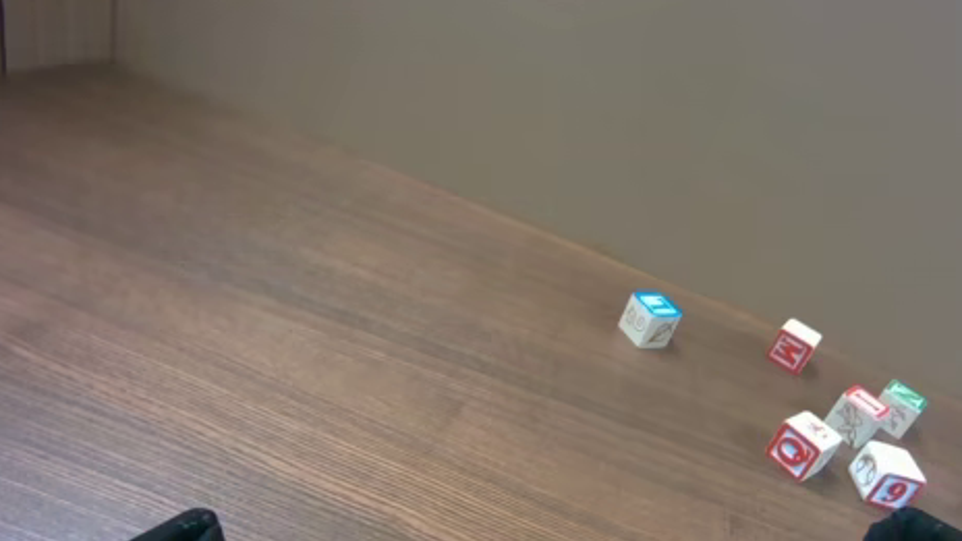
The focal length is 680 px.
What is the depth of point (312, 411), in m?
0.339
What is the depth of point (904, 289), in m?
0.597
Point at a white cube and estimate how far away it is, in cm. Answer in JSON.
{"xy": [886, 473], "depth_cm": 42.3}
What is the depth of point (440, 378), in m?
0.396
